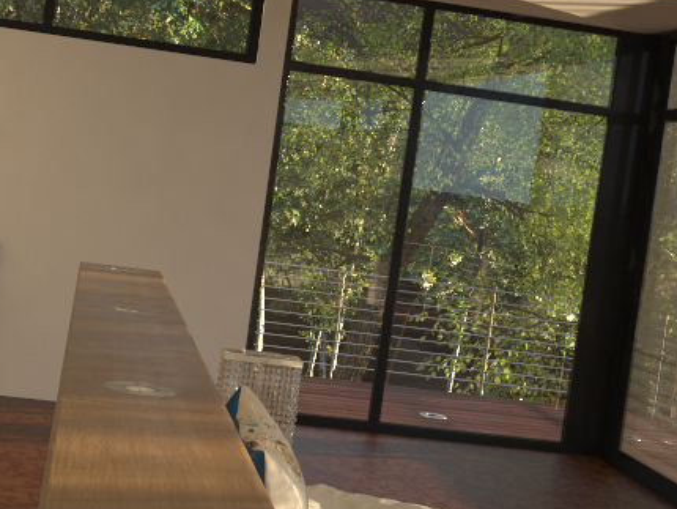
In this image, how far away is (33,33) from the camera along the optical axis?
7.43 m

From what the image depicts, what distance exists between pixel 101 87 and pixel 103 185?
20.9 inches

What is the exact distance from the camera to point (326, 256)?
791 cm

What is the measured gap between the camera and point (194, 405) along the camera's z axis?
2.55m

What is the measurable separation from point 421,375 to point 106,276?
3.54 meters

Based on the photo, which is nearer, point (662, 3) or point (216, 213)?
point (662, 3)

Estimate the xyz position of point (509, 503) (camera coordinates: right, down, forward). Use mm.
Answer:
(806, 1178, 6661)

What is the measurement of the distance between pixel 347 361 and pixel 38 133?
2.16 metres

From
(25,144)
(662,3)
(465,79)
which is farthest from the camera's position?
(465,79)

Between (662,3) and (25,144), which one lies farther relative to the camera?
(25,144)

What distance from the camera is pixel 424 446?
7808 millimetres

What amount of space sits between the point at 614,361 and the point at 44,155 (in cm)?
350

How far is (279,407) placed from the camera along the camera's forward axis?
13.9ft

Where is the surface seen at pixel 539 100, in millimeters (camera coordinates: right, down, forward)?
(1156, -891, 8041)

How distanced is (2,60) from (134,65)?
2.32 feet

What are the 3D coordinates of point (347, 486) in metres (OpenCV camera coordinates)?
(0.04, 1.08, 6.54)

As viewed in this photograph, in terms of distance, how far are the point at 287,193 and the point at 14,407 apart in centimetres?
190

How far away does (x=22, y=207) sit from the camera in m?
7.49

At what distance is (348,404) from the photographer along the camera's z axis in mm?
7993

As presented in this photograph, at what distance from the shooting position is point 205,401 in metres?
2.61

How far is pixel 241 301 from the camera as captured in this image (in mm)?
7739

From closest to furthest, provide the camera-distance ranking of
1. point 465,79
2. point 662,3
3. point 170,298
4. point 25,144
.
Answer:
point 170,298, point 662,3, point 25,144, point 465,79

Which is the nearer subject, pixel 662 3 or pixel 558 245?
pixel 662 3
